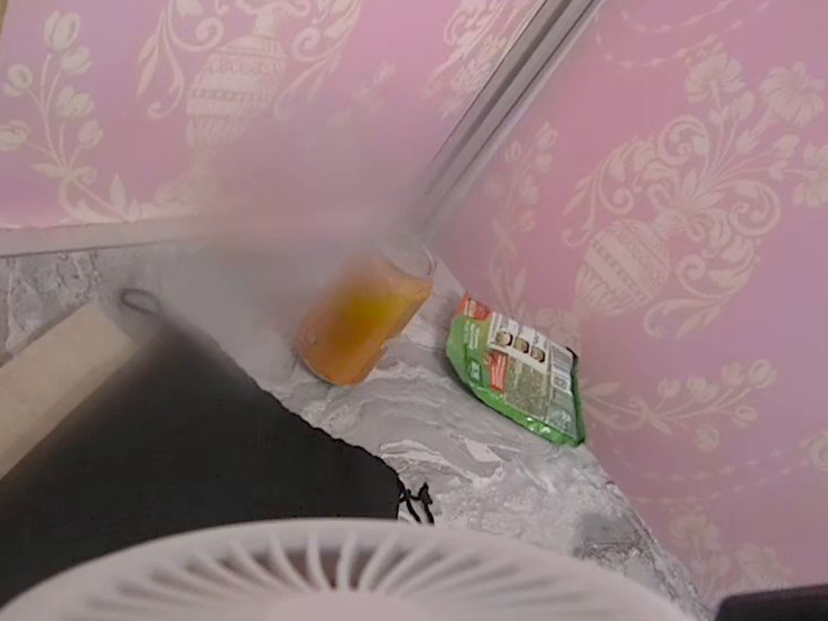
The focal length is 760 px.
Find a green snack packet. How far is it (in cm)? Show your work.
Position in the image: (521, 374)
Opposite edges: (449, 332), (580, 407)
Apparent span = √((580 − 449)² + (407 − 332)²) = 151 px
Real span ≈ 14.0 cm
Distance = focal length × real span / apparent span = 760 × 14.0 / 151 = 70.5 cm
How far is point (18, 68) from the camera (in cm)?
44.5
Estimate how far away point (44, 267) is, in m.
0.509
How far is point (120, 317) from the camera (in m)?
0.518
